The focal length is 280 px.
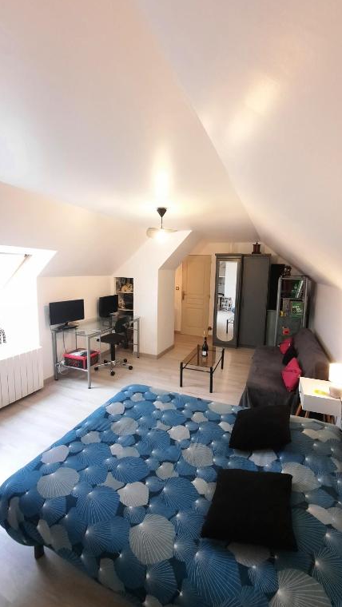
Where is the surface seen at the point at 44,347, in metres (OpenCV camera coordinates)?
(-1.84, 0.63, 4.05)

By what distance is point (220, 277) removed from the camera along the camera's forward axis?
229 inches

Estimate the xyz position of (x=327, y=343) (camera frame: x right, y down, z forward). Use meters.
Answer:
(1.97, 0.51, 3.51)

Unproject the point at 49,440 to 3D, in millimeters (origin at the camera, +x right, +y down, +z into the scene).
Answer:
(-1219, 1369, 2788)

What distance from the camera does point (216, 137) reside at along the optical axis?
1.27 metres

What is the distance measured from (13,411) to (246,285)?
14.4 ft

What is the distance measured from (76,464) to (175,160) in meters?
1.96

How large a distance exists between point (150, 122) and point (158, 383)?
3.49 metres

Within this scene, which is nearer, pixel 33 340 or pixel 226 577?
pixel 226 577

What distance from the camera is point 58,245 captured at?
140 inches

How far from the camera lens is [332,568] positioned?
1185 mm

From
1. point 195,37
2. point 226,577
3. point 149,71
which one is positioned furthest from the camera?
point 226,577

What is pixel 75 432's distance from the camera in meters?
2.06

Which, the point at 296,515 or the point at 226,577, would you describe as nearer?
the point at 226,577

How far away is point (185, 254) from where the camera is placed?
5.35 metres

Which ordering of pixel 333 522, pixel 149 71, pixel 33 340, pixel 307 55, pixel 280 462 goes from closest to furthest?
pixel 307 55, pixel 149 71, pixel 333 522, pixel 280 462, pixel 33 340

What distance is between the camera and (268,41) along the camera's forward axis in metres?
0.53

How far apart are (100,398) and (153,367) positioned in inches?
50.4

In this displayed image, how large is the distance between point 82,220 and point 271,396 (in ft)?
9.94

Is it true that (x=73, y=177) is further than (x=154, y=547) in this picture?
Yes

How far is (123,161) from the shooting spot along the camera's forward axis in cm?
170

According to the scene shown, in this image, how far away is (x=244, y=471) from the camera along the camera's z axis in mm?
1602

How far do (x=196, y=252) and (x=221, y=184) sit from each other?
4.45 meters
